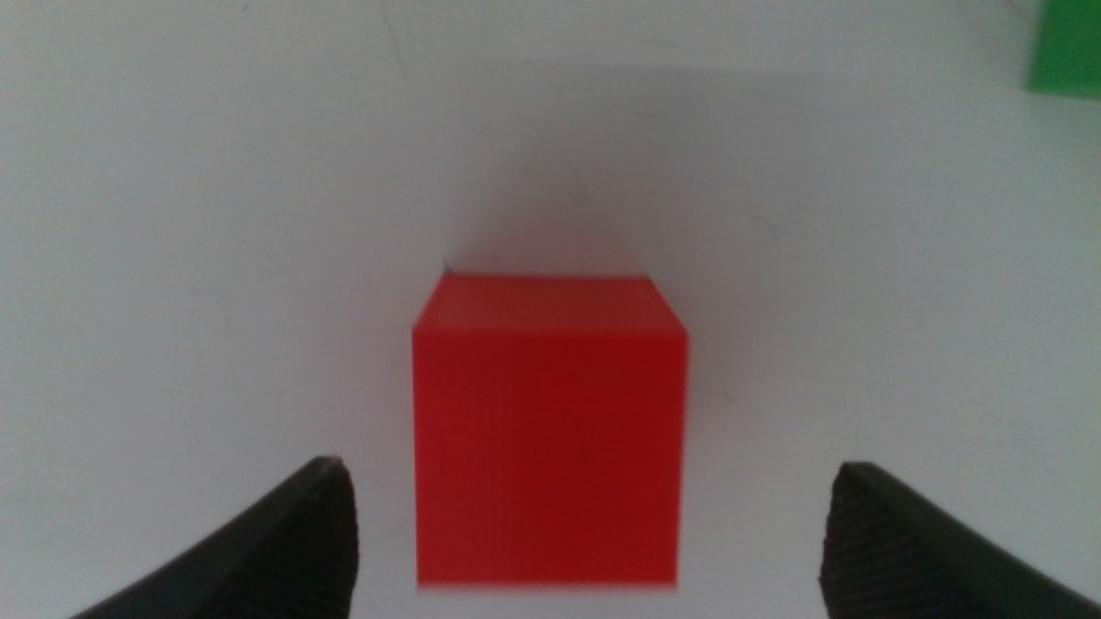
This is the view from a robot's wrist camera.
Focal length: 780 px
the red cube width - 5.2 centimeters
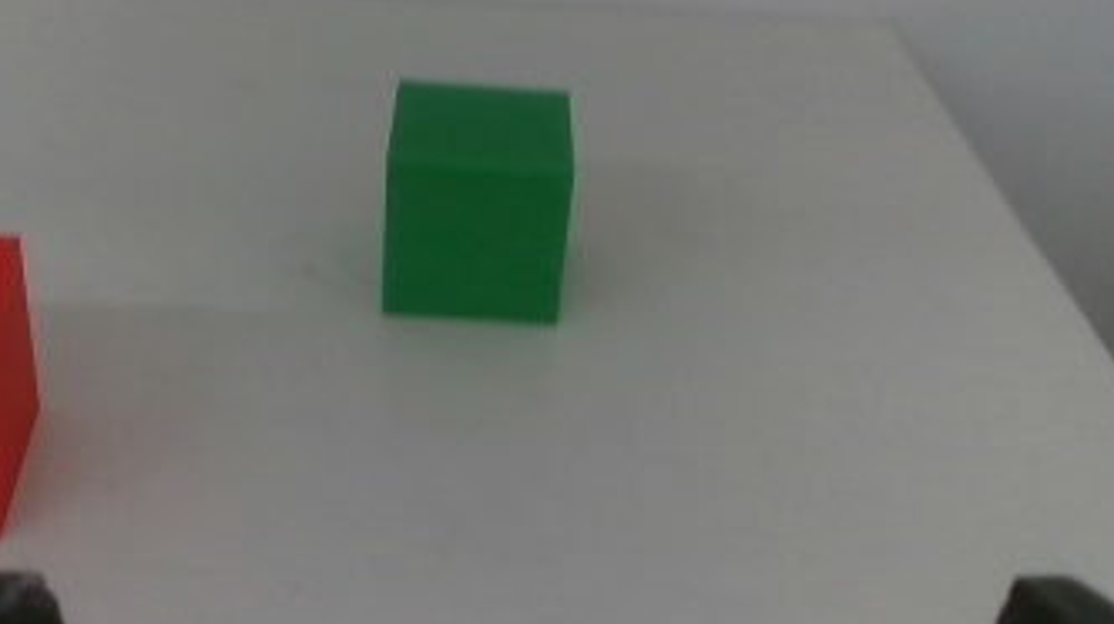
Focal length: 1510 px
the green cube width - 5.0 centimeters
